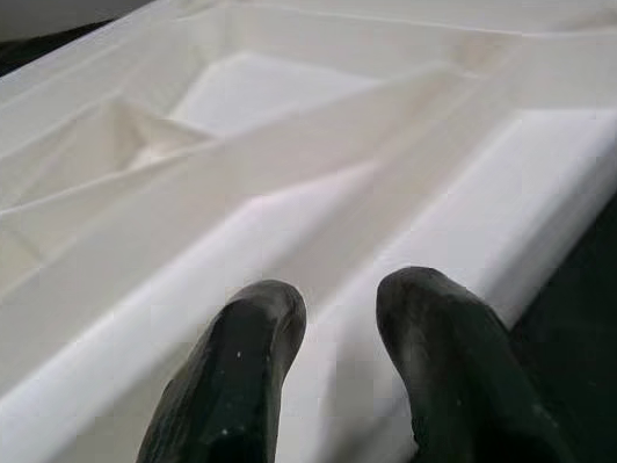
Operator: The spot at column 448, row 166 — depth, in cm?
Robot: Around 17.0cm.
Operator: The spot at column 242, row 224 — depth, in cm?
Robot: Around 17.6cm.
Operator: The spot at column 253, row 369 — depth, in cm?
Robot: Around 6.3cm.
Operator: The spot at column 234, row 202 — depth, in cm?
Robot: Around 18.1cm.
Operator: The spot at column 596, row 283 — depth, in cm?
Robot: Around 13.9cm.
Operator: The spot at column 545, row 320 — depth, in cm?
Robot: Around 13.3cm.
